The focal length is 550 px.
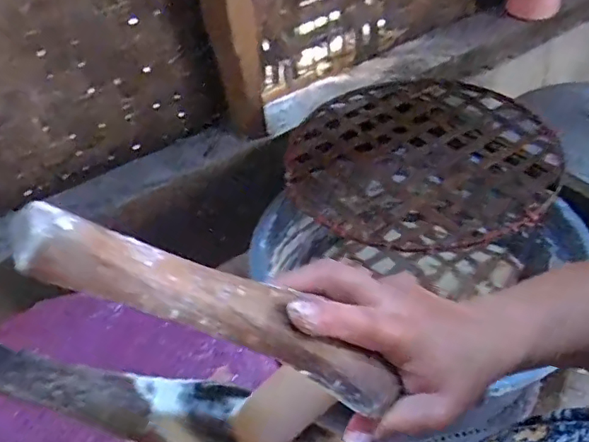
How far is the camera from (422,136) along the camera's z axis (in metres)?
0.818

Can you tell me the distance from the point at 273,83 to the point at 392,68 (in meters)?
0.264

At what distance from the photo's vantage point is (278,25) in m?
1.022

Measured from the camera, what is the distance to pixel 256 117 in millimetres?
981

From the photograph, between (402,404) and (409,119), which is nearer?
(402,404)

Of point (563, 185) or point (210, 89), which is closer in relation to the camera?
point (563, 185)

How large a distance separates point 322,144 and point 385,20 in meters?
0.482

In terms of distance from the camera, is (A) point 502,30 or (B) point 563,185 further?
(A) point 502,30

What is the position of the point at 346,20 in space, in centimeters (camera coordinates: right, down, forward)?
(10.2, -38.3, 109.1)

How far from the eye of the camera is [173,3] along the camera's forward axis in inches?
32.88

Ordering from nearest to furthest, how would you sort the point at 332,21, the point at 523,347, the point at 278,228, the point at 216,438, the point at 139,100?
the point at 216,438 < the point at 523,347 < the point at 278,228 < the point at 139,100 < the point at 332,21

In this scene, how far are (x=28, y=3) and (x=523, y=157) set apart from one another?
2.229 ft

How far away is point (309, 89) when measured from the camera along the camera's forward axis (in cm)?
107.3

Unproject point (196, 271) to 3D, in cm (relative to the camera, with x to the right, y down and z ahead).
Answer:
(-3.5, 1.9, 20.0)

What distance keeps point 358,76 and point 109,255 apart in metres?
1.033

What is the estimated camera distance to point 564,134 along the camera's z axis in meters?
0.898

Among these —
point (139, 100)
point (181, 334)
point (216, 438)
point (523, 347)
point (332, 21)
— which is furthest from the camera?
point (332, 21)

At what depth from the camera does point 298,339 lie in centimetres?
22.4

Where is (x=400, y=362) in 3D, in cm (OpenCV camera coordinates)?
(5.2, 7.0, 26.1)

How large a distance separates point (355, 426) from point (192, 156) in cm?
78.9

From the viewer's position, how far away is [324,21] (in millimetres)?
1064

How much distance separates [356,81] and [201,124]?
0.349 m

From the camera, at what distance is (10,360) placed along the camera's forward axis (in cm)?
21.7
